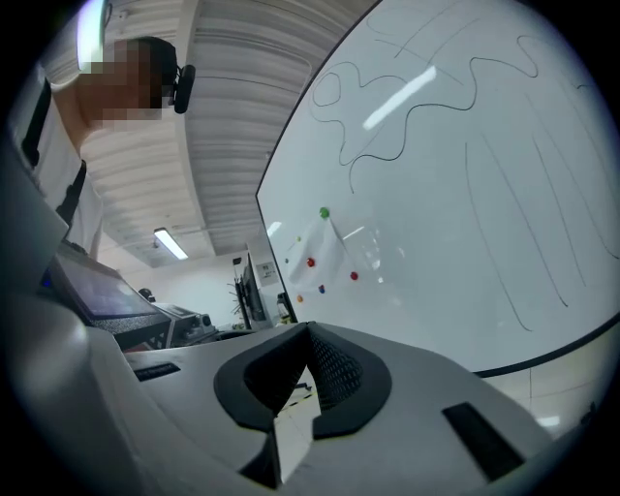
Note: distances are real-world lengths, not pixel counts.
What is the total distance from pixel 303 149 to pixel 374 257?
1.330 feet

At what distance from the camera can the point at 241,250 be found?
12.725ft

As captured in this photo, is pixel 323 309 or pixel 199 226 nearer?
pixel 323 309

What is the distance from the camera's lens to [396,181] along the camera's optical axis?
23.9cm

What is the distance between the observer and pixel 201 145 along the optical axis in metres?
1.314

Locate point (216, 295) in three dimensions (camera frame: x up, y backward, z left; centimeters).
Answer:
(-116.7, -308.5, 228.3)

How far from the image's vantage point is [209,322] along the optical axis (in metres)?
0.205

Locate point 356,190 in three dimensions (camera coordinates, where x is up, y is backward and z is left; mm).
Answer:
(131, -312, -105)

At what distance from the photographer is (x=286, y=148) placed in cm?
51.2

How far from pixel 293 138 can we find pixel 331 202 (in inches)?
12.97

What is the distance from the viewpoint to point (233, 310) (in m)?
3.097

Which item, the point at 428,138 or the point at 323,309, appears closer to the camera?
the point at 428,138

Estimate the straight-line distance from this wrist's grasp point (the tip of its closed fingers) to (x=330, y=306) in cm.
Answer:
36.2

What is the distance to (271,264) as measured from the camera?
3.741 metres

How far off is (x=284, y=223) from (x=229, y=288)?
3.486 m

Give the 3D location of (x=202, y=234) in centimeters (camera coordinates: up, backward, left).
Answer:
(27.4, -268.9, 229.3)

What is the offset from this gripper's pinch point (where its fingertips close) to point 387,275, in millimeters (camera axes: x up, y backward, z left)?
(-5, -177, -167)

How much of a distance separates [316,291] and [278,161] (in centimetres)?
55.2

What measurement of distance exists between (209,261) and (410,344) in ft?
13.863

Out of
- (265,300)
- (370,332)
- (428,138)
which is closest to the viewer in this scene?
(428,138)

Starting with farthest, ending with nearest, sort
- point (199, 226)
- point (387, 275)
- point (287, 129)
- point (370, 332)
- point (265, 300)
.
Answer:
point (265, 300), point (199, 226), point (287, 129), point (370, 332), point (387, 275)

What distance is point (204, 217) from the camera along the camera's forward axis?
94.77 inches

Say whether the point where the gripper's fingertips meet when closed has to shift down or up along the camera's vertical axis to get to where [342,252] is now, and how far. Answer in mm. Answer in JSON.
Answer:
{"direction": "up", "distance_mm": 41}

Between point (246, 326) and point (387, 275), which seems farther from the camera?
point (246, 326)

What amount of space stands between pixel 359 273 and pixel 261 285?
3468 mm

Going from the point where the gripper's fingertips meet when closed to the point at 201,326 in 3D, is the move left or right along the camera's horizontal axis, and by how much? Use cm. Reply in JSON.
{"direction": "left", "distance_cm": 16.6}

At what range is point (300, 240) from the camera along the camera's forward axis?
51.0cm
